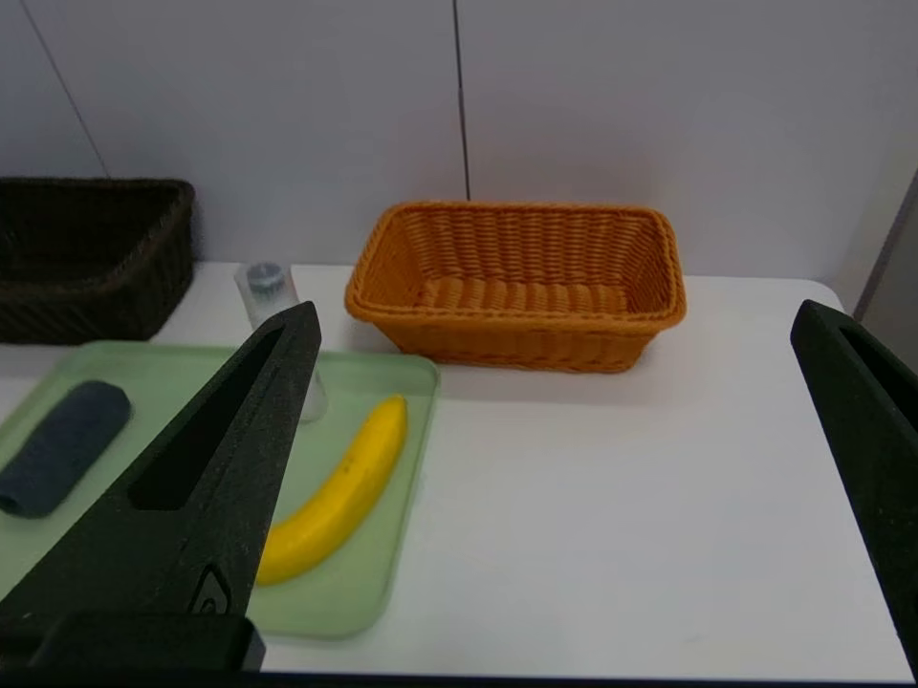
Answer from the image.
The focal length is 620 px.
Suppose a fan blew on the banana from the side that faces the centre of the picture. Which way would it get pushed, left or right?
left
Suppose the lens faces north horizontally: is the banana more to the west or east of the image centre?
west
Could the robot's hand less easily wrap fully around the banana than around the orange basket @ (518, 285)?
no
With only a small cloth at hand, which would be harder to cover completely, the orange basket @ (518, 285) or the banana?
the orange basket
